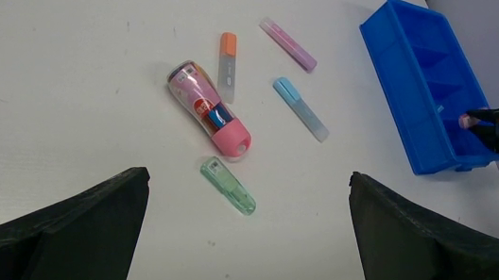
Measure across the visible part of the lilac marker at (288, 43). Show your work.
Actual size ≈ 11.6 cm
Edge pixels: (262, 19), (313, 67)
Size in pixels = √((313 - 262)² + (67 - 19)²) = 70 px
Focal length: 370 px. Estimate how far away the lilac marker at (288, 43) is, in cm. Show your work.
Depth = focal length · actual size / size in pixels = 370 · 11.6 / 70 = 61.3 cm
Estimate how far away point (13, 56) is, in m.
0.396
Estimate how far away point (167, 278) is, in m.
0.382
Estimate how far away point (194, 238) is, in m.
0.414
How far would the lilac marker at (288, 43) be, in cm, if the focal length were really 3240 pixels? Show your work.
Depth = focal length · actual size / size in pixels = 3240 · 11.6 / 70 = 536.9 cm
